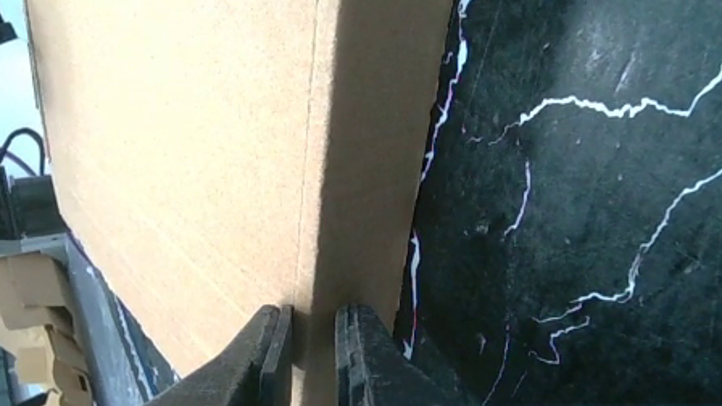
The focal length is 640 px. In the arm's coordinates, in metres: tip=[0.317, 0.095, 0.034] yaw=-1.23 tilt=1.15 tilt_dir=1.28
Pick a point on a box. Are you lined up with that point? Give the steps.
Box: at (240, 13)
Where the gripper would land if it went straight down: (401, 297)
Offset right in the picture ≈ -0.009 m
Offset up in the picture ≈ 0.067 m
Picture right, in the arm's axes = (cos(yaw), sin(yaw)) = (cos(-1.23), sin(-1.23)) = (0.334, -0.942)
Picture up, in the arm's axes = (-sin(yaw), cos(yaw)) = (0.942, 0.334)
Move = offset right × picture right + offset up × picture up = -0.009 × (0.334, -0.942) + 0.067 × (0.942, 0.334) = (0.060, 0.031) m
Target = tip + move = (0.317, 0.095) + (0.060, 0.031) = (0.377, 0.126) m
Distance to move = √(0.060² + 0.031²) = 0.068 m
Lined up (within 0.02 m)? 0.068 ≥ 0.02, so no
